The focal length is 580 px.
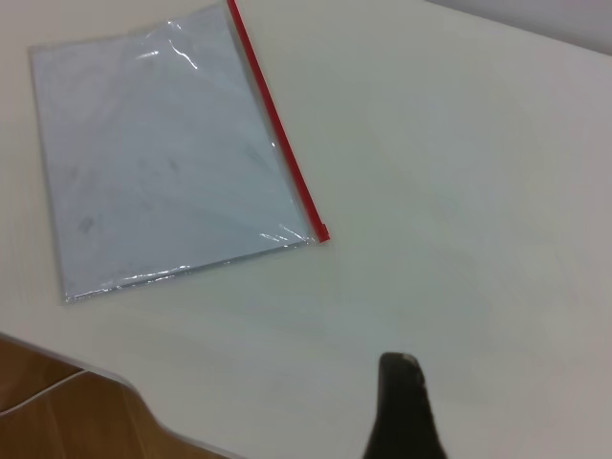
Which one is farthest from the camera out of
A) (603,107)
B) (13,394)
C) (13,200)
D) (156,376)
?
(13,394)

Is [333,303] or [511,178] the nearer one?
[333,303]

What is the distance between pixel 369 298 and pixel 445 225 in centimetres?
11.6

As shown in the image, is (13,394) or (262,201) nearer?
(262,201)

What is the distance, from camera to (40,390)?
1.24 metres

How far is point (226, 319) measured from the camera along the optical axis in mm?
499

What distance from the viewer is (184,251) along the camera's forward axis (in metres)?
0.53

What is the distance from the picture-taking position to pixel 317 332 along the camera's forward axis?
50.0cm

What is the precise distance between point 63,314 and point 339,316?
233 millimetres

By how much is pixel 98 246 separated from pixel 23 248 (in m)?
0.06

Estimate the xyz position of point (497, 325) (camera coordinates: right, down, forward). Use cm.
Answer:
(17.4, 8.1, 51.9)

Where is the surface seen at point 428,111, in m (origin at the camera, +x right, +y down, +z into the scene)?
(0.143, -0.138, 0.653)

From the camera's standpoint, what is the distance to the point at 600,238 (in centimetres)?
58.0

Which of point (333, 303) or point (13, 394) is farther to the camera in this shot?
point (13, 394)

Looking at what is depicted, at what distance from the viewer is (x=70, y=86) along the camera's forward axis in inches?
24.56

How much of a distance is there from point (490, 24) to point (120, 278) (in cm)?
55.2

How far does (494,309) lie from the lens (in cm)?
52.7

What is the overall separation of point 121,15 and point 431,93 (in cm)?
37.3

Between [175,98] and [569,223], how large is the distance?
42.7 cm

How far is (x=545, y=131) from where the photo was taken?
0.65m

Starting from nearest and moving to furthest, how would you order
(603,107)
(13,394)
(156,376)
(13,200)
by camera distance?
(156,376) < (13,200) < (603,107) < (13,394)

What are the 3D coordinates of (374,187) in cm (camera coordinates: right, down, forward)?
(7.5, -4.7, 58.9)

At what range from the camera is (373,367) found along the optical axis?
487 mm
